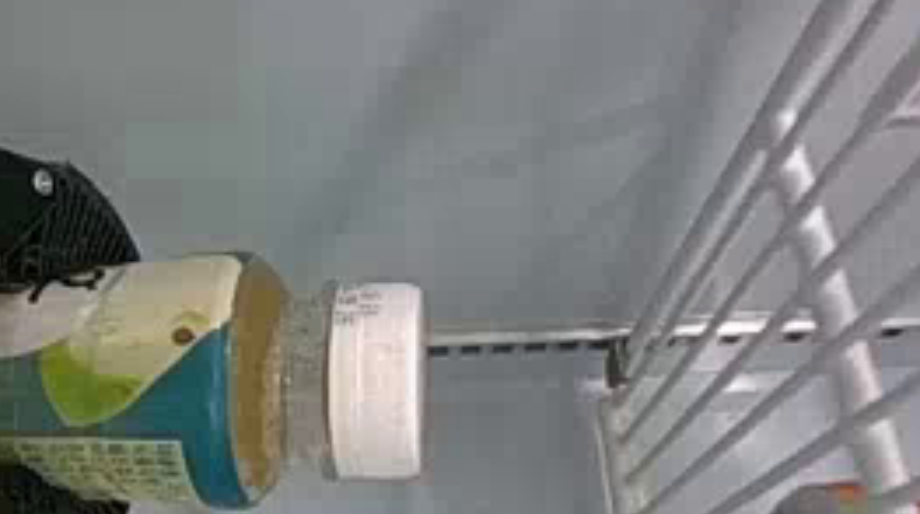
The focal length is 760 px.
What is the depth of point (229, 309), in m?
0.143
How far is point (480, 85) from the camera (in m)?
0.199
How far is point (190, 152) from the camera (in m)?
0.219
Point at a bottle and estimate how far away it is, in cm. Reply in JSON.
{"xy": [159, 382], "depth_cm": 14.2}
